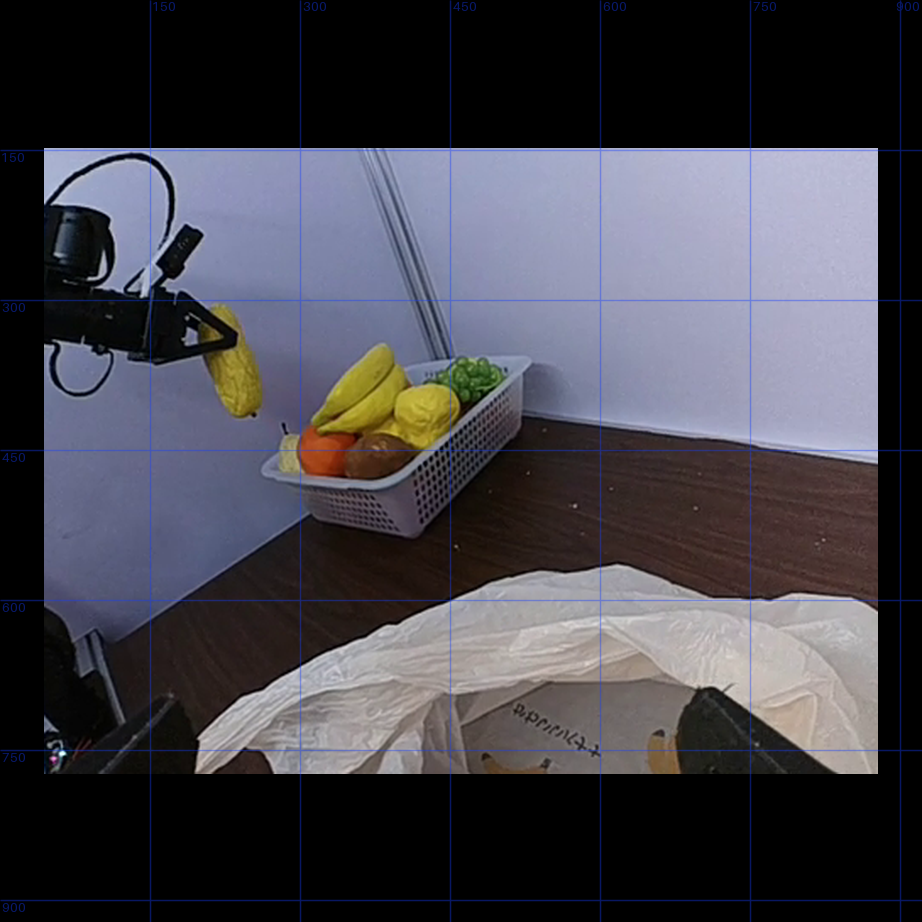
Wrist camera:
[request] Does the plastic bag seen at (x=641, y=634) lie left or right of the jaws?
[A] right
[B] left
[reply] A
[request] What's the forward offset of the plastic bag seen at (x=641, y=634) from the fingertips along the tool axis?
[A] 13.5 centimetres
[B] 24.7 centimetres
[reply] A
